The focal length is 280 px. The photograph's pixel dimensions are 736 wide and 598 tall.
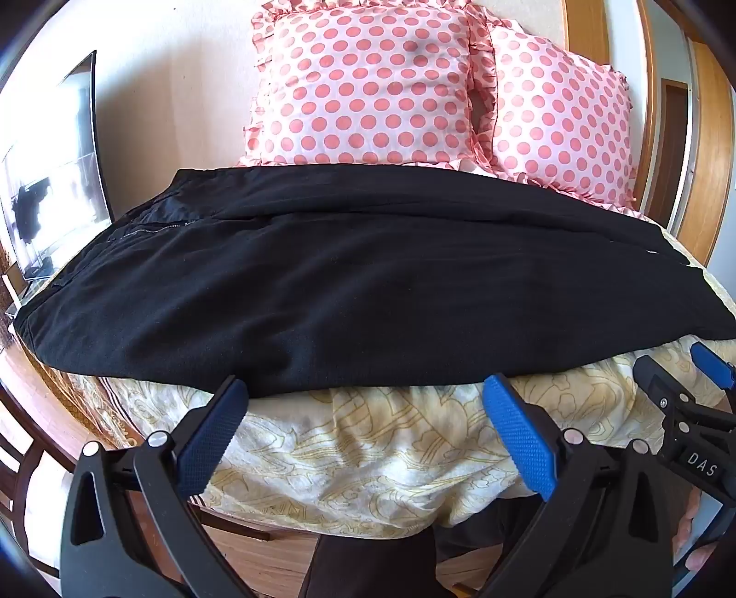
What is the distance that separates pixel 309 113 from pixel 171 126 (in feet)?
1.508

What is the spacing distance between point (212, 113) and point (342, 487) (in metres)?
0.781

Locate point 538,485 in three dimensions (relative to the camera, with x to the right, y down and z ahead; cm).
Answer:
(4.8, 5.2, 5.6)

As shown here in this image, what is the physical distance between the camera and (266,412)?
0.106 m

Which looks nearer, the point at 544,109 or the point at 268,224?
the point at 268,224

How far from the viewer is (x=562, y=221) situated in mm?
236

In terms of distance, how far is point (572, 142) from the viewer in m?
0.376

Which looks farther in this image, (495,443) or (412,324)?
(412,324)

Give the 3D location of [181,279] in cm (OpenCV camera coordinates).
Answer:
(-12.6, -1.5, 16.2)

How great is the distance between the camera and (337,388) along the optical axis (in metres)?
0.110

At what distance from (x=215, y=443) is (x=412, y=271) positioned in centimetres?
14.4

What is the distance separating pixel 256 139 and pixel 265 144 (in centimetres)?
5.5

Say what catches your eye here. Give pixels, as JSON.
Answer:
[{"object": "dark screen", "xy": [54, 161]}]

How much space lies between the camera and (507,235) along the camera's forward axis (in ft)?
0.749

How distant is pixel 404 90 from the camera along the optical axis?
1.326 feet

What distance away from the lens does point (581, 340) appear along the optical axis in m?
0.126

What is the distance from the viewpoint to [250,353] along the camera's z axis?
0.361 ft

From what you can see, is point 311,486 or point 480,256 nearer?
point 311,486
